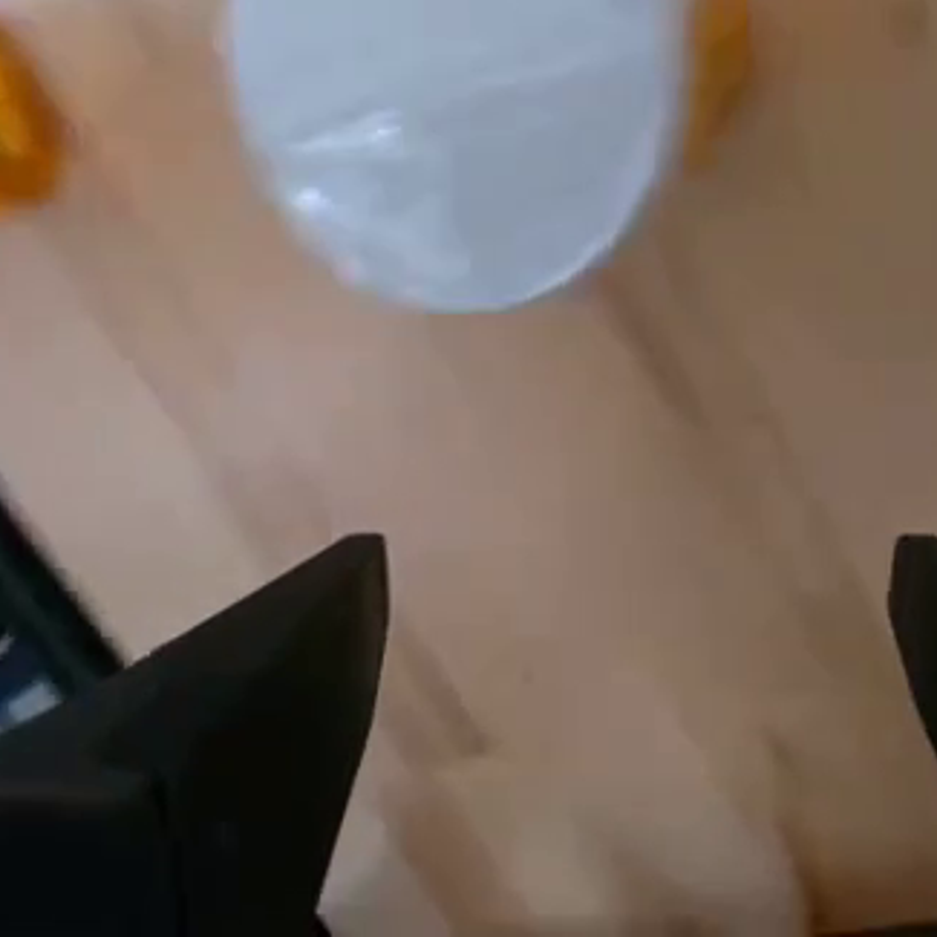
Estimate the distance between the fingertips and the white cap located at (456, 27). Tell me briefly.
Approximately 63 mm.
